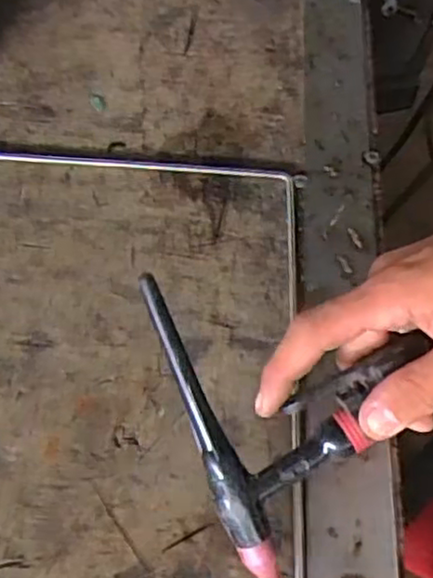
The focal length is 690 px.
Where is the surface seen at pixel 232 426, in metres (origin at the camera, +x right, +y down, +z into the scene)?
(0.009, 0.077, 0.385)

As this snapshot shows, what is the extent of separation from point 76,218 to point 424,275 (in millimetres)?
229

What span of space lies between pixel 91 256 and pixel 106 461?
0.130 meters

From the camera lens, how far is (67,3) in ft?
1.737

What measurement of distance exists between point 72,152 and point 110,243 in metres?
0.077

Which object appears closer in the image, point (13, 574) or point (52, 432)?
point (13, 574)

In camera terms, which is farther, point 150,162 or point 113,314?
point 150,162

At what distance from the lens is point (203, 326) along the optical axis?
0.413m

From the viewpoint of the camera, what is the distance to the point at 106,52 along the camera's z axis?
0.509 metres

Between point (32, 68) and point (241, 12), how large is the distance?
166mm

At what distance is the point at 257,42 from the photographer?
1.738 feet

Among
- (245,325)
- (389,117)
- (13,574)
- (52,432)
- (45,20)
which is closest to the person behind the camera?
(13,574)

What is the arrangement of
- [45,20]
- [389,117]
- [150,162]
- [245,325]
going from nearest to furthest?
[245,325] < [150,162] < [45,20] < [389,117]

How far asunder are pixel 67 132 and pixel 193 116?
8.9 cm

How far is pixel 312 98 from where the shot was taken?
1.658ft

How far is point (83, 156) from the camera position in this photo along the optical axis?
0.460 m

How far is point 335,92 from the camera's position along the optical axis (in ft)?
1.680

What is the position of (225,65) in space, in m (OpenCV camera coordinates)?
(0.006, -0.166, 0.518)

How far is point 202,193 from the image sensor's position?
45.7 centimetres

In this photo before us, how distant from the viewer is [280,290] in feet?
1.417

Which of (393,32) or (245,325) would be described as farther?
(393,32)

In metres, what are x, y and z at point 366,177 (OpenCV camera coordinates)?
(0.102, -0.076, 0.480)

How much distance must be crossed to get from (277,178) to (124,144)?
10.6 cm
